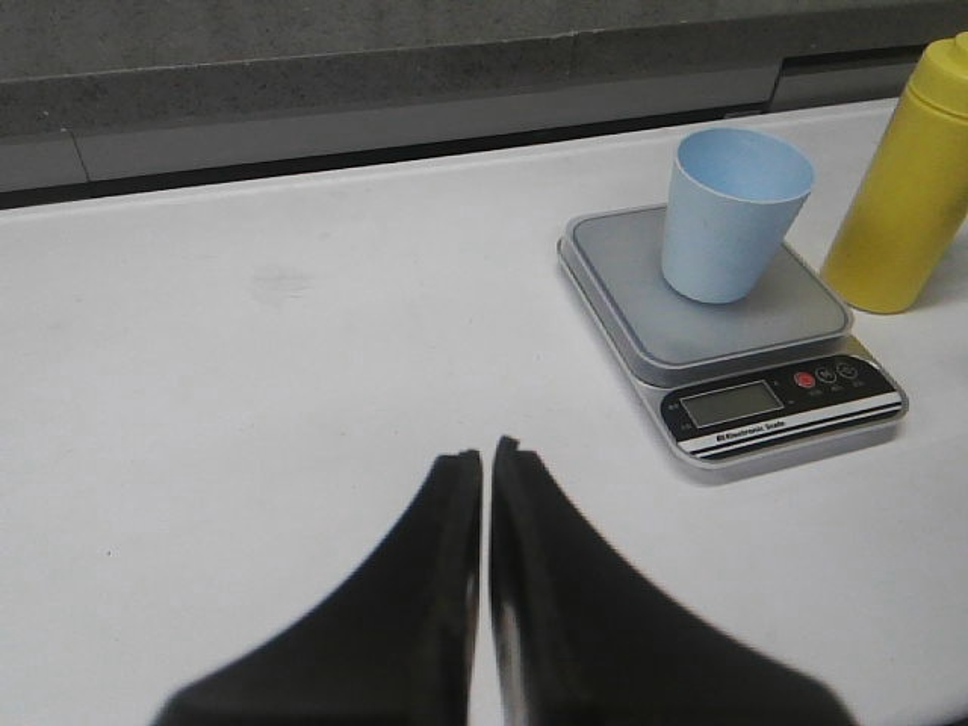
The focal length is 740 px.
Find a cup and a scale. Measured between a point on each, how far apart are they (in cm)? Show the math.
Cup: pixel (741, 185), depth ≈ 44.3 cm
Scale: pixel (764, 374), depth ≈ 43.1 cm
Offset in the image plane ≈ 11.2 cm
Depth offset = 44.3 - 43.1 = 1.2 cm
Distance = sqrt(offset in the image plane^2 + depth offset^2) = sqrt(11.2^2 + 1.2^2) = 11.3 cm
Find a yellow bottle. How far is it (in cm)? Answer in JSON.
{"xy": [909, 207], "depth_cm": 47.0}
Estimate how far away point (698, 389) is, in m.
0.421
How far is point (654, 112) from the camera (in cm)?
67.4
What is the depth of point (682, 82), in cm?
65.8
